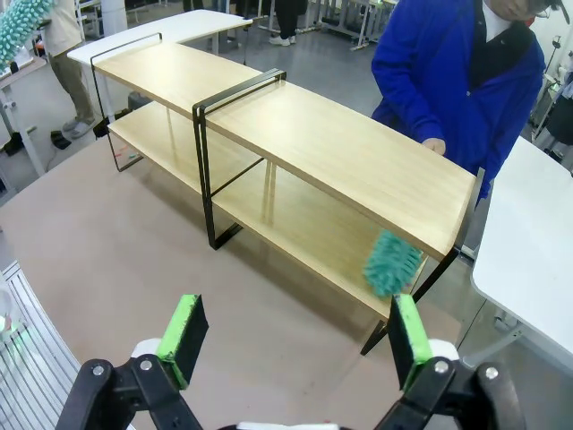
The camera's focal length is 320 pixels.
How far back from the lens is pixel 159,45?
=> Around 68.1 centimeters
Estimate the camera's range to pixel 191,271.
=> Around 68.0 centimeters
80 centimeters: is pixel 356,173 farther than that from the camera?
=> No
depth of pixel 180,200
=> Around 81.1 centimeters
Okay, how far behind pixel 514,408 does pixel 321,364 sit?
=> Around 51.3 centimeters
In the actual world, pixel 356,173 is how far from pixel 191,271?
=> Around 43.4 centimeters
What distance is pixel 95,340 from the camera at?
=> Around 54.5 centimeters
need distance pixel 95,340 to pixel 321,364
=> Around 45.7 centimeters
